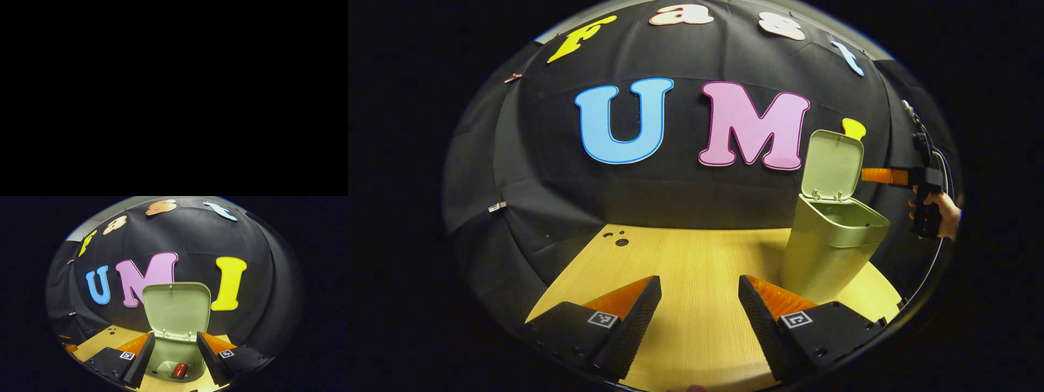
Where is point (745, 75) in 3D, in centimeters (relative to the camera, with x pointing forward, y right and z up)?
(36.5, 13.8, 41.0)

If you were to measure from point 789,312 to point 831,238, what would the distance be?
24.8 centimetres

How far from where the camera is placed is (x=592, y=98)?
366 mm

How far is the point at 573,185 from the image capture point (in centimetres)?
52.6

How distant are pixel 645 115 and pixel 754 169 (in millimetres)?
377

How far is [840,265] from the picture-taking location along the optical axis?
0.245m

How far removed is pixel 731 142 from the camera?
1.560ft

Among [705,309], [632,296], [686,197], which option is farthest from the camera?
[686,197]

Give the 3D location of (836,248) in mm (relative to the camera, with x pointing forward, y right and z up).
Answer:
(235, 256, -99)

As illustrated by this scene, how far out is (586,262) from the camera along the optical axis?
0.469 metres

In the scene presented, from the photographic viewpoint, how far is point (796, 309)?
7.5 cm

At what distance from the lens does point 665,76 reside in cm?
36.3

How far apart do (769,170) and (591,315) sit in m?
0.578

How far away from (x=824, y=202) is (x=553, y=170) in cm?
87.9

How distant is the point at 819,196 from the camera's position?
37.8 centimetres

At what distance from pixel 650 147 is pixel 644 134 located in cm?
4.8

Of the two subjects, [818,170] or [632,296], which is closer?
[632,296]

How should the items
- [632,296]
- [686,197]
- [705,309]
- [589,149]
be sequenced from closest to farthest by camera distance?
[632,296], [705,309], [589,149], [686,197]

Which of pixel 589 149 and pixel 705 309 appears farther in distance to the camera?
pixel 589 149

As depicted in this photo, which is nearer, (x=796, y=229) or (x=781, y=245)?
(x=796, y=229)

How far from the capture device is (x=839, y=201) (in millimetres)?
369

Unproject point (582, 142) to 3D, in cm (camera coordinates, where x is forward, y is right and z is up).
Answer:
(43.5, -36.3, 20.9)

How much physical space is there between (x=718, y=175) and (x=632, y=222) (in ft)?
1.336
